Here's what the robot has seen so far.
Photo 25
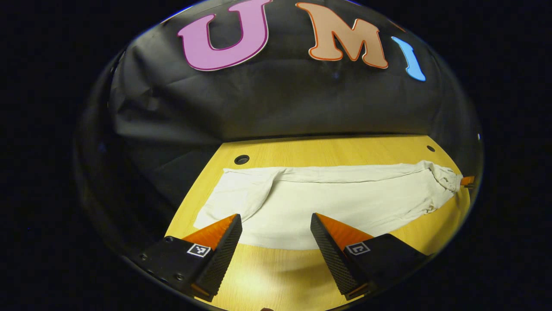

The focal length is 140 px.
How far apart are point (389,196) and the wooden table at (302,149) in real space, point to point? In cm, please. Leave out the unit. 31.8
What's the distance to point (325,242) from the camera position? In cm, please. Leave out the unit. 9.3
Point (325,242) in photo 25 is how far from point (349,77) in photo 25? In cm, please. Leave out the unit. 44.3
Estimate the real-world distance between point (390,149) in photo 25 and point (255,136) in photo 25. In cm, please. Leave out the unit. 51.3
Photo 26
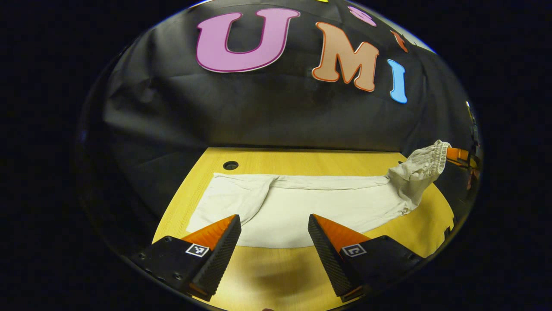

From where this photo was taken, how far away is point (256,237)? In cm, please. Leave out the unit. 22.8
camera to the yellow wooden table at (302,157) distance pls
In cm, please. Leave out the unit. 51.1
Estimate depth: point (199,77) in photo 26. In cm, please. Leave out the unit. 30.2
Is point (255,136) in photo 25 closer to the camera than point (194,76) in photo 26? no
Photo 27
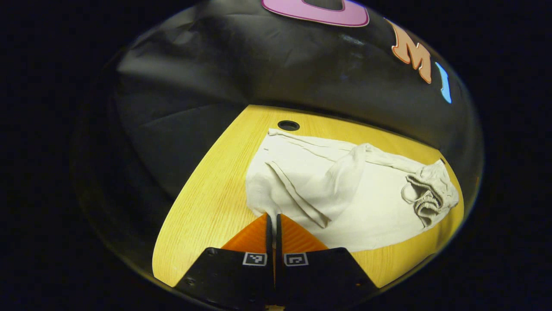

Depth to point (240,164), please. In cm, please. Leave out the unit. 21.5
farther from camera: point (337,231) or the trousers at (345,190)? trousers at (345,190)
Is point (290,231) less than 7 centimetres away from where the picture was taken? no
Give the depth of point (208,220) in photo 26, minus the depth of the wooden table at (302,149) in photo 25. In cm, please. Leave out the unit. -20.2
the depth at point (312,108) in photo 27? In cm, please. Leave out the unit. 38.9
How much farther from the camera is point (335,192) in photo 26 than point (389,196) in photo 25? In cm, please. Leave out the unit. 11.2
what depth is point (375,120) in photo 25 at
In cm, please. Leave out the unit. 39.3
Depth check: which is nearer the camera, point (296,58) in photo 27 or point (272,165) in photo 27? point (272,165) in photo 27
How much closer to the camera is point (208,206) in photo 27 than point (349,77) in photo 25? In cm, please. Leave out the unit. 14.8
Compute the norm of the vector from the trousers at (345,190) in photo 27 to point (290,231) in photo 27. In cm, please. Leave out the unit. 10.6
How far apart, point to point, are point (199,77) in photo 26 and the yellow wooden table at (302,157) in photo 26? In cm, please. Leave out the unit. 47.8
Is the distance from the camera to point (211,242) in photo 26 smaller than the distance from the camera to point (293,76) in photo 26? yes
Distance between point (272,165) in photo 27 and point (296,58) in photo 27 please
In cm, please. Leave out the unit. 30.8
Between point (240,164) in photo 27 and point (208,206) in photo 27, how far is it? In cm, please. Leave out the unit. 9.1
